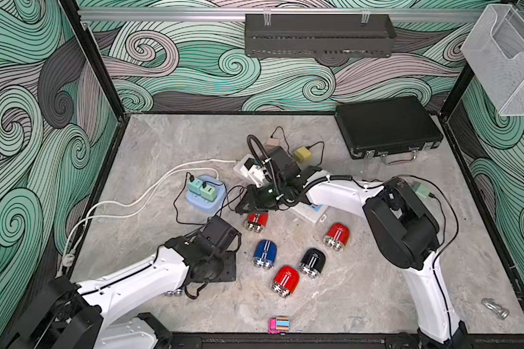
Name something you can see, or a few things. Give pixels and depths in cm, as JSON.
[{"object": "pink striped small box", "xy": [275, 326], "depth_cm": 76.6}, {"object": "red shaver front", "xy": [286, 280], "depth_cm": 82.9}, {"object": "black shaver", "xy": [313, 263], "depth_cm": 85.5}]
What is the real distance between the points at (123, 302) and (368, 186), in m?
0.43
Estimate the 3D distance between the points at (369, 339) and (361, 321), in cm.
3.7
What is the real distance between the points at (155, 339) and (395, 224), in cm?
48.0
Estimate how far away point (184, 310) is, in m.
0.82
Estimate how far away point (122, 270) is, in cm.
51.8
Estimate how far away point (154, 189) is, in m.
1.03
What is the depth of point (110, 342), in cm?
52.8
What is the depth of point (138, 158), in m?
1.11
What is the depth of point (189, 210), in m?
0.99
